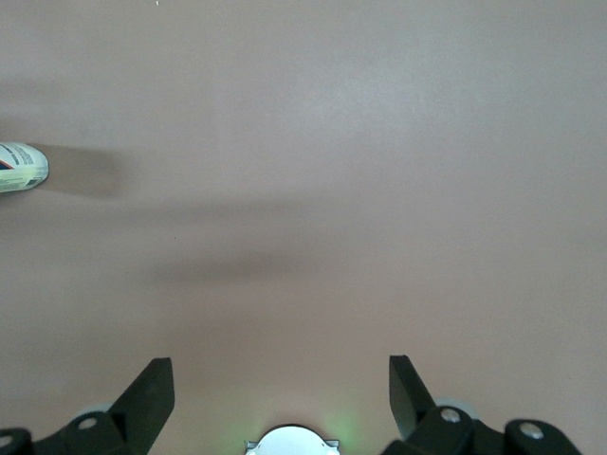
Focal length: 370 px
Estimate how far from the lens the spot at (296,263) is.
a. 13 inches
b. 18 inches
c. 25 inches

c.

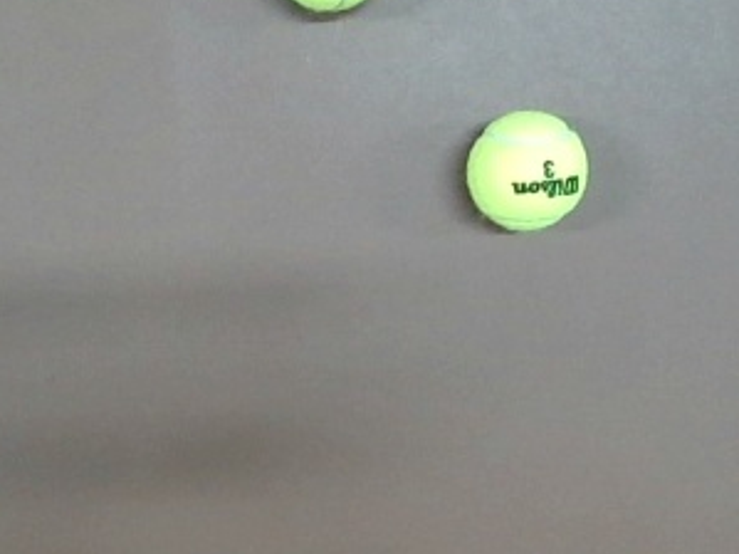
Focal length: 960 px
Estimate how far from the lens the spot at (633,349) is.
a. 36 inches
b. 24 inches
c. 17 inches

b.

